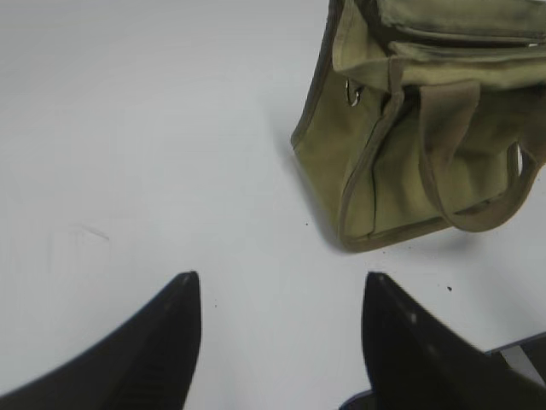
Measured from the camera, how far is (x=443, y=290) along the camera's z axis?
1.102 feet

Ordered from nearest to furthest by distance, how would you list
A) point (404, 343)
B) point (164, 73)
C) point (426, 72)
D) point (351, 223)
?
point (404, 343) → point (426, 72) → point (351, 223) → point (164, 73)

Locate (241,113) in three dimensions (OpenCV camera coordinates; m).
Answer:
(-0.038, -0.090, 0.475)

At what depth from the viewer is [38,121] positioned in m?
0.44

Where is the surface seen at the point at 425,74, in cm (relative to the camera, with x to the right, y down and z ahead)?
(9.1, -7.1, 25.4)

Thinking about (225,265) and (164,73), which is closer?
(225,265)

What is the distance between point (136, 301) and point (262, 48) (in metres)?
0.39

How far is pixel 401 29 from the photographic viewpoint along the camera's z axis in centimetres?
28.2

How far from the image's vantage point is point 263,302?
1.043 feet

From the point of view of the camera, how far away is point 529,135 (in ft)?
1.02

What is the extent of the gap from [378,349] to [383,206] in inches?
9.31

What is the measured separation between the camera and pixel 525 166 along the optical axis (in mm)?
322

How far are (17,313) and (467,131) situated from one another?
355mm

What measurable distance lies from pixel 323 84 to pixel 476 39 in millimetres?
111

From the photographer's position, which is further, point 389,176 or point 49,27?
point 49,27

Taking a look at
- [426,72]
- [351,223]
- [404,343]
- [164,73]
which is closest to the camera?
[404,343]

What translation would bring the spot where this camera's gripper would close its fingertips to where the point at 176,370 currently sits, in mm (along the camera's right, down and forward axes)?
(-25, 8, -24)

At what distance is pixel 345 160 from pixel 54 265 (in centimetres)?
24.8

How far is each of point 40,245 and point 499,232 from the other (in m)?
0.39

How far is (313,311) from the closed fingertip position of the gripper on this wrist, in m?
0.21

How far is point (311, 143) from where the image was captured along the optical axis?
1.262ft

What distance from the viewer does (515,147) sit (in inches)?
13.54

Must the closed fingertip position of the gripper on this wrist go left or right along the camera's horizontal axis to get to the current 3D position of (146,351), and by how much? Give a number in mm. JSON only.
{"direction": "left", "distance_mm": 26}

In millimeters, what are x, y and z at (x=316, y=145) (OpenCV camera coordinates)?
(37, -43, 380)

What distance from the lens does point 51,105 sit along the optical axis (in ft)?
1.51

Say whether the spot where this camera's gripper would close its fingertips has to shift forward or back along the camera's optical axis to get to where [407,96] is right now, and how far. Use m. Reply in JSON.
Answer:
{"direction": "forward", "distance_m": 0.137}

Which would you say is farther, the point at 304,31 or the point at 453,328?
the point at 304,31
